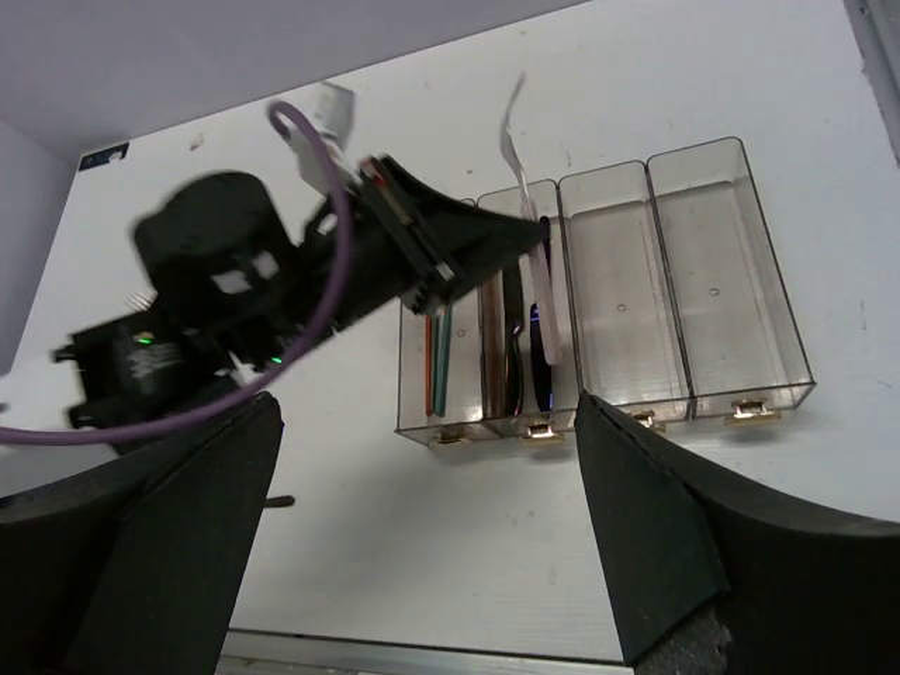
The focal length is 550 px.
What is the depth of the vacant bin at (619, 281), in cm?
49.1
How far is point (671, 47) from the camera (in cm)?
59.1
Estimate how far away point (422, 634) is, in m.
0.467
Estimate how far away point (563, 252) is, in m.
0.543
